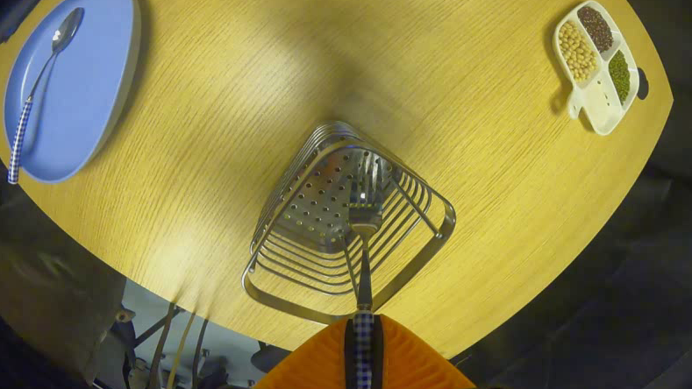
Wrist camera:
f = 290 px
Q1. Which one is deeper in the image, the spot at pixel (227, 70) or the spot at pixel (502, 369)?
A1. The spot at pixel (502, 369).

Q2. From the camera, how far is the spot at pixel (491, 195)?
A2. 25.5 cm.

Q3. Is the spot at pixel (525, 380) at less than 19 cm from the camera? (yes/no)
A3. No.

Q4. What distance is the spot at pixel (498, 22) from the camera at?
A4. 18.1 cm.

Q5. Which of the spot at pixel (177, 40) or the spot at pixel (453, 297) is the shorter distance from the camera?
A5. The spot at pixel (177, 40).

